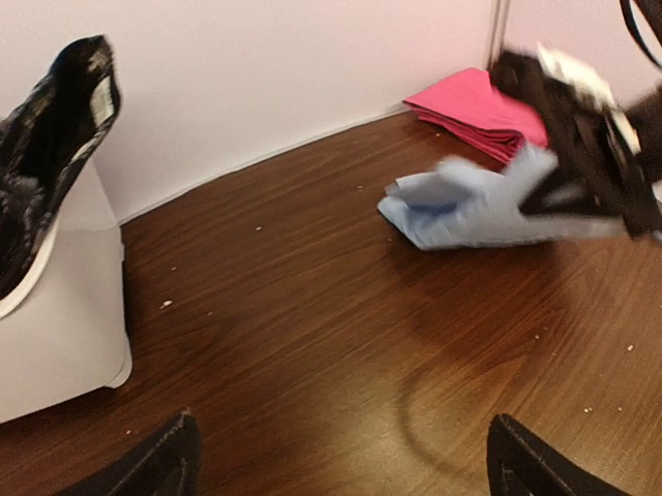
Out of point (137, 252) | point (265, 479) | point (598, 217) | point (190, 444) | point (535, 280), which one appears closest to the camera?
point (190, 444)

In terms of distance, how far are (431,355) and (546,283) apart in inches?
6.51

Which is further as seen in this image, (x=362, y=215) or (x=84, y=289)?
(x=362, y=215)

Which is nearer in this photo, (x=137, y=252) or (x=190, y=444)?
(x=190, y=444)

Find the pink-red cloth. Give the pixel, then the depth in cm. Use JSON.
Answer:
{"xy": [476, 103], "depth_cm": 54.1}

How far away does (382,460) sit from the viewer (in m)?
0.238

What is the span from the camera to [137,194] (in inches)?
17.05

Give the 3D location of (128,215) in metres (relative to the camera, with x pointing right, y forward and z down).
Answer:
(-0.306, 0.439, -0.063)

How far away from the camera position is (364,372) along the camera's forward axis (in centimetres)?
28.9

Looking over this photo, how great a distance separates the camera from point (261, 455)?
0.243 m

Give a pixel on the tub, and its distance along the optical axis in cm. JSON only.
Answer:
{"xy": [62, 311], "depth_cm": 18.3}

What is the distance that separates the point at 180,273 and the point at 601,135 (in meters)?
0.407

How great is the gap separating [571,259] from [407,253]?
21.0cm

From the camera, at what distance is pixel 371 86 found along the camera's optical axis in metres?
0.556

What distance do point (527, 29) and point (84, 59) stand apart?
78.7 centimetres

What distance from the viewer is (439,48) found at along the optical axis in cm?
58.1

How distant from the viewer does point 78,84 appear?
0.587 feet

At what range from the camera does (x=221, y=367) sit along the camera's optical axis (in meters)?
0.294

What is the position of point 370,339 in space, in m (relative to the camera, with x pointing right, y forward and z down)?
(0.028, 0.310, 0.073)
